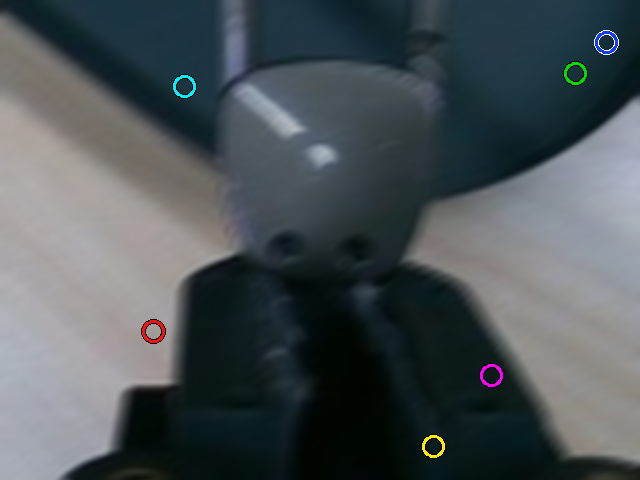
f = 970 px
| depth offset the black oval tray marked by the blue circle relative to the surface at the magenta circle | 15 centimetres. |
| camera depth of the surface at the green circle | 24 centimetres. |
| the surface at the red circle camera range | 23 centimetres. |
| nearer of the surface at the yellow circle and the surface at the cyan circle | The surface at the yellow circle. |
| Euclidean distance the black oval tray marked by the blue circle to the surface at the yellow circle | 18 centimetres. |
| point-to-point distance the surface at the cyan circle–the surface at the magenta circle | 16 centimetres. |
